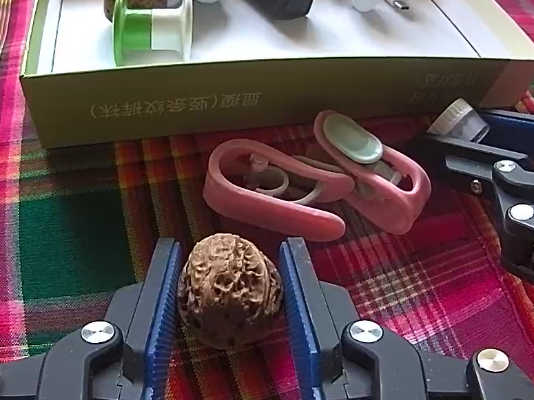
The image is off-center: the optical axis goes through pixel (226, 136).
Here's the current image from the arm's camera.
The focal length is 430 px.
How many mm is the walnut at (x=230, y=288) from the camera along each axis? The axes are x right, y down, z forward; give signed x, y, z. (0, 34, 97)
